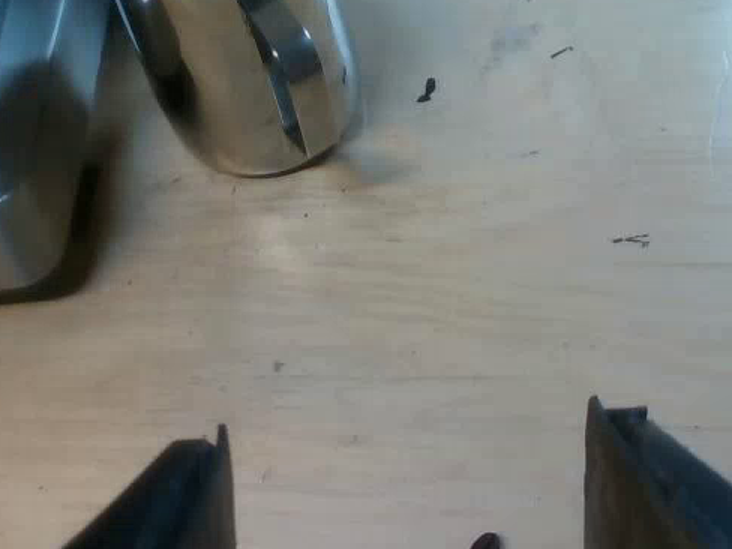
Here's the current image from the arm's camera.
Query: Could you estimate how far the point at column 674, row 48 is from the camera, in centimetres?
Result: 36.4 centimetres
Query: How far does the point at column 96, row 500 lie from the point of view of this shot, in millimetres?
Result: 298 millimetres
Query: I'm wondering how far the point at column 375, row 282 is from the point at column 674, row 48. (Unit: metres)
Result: 0.154 metres
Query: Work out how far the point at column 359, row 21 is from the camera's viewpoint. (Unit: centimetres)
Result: 39.9 centimetres
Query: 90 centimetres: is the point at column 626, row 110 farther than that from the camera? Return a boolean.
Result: false
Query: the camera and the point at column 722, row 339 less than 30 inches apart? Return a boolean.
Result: true
